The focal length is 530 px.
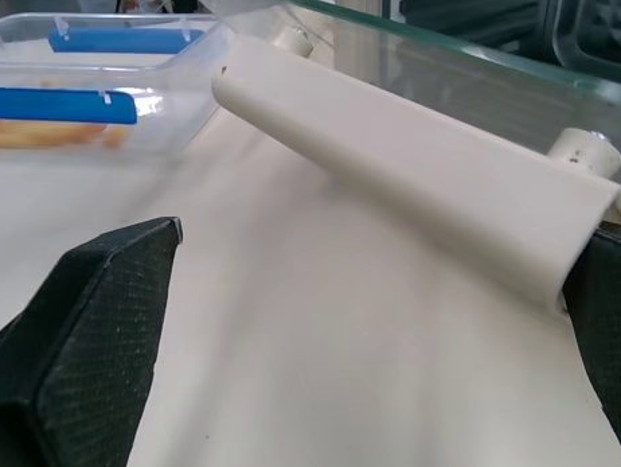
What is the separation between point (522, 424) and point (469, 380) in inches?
0.96

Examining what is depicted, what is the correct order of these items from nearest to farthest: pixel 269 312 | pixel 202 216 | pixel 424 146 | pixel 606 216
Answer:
pixel 606 216
pixel 424 146
pixel 269 312
pixel 202 216

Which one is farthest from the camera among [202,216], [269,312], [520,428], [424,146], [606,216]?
[202,216]

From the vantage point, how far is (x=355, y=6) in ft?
0.884

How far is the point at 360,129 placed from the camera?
0.410ft

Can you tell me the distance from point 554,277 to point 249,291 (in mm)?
181

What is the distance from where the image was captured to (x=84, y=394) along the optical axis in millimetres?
67

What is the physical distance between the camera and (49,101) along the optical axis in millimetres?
351

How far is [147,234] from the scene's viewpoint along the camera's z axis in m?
0.089

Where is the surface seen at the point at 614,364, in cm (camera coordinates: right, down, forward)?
(4.5, 1.9, 7.7)

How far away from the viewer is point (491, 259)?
0.316 feet

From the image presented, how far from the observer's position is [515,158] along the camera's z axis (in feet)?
0.319

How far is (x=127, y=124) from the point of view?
1.151 ft

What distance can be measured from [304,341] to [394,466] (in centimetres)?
6.5

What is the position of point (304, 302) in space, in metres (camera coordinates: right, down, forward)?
(-0.002, 0.031, 0.243)

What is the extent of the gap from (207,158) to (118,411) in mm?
309

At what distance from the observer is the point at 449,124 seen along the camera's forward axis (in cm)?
11.0

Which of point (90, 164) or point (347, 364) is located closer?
point (347, 364)

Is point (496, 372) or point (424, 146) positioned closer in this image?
point (424, 146)

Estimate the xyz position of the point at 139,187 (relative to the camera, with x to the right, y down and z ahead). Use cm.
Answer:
(-10.9, -3.0, 34.5)

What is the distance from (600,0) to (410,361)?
11.32 inches

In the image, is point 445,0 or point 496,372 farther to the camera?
point 445,0

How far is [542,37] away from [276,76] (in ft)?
0.945
